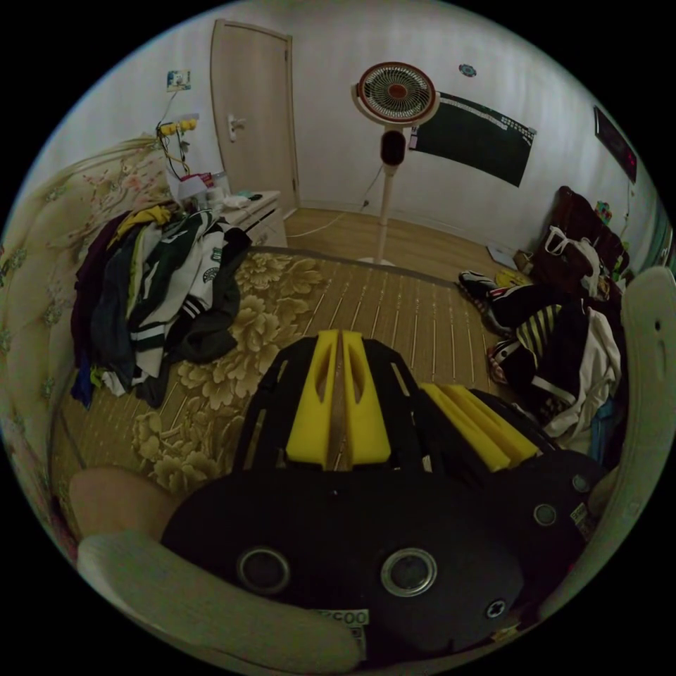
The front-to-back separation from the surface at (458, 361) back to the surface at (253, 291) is 15.4 centimeters.
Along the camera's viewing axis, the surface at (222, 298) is 69.6 centimeters out.
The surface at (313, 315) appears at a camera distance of 70.5 centimeters.
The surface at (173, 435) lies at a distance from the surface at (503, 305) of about 128.3 centimeters.
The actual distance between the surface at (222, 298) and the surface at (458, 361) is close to 90.8 centimeters.
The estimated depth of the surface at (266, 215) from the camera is 137.5 centimeters.
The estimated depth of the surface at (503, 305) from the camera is 65.1 centimeters.
